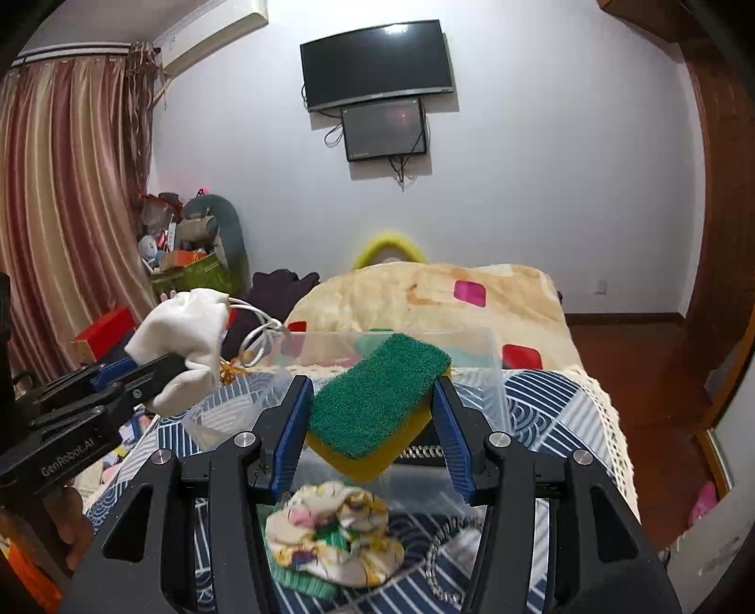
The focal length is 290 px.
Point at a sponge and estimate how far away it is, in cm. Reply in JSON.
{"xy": [371, 412], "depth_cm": 10.9}
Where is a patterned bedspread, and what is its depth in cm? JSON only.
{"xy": [554, 416], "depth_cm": 21.1}
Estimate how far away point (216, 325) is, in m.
0.15
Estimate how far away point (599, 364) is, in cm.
114.1
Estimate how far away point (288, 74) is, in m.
1.15
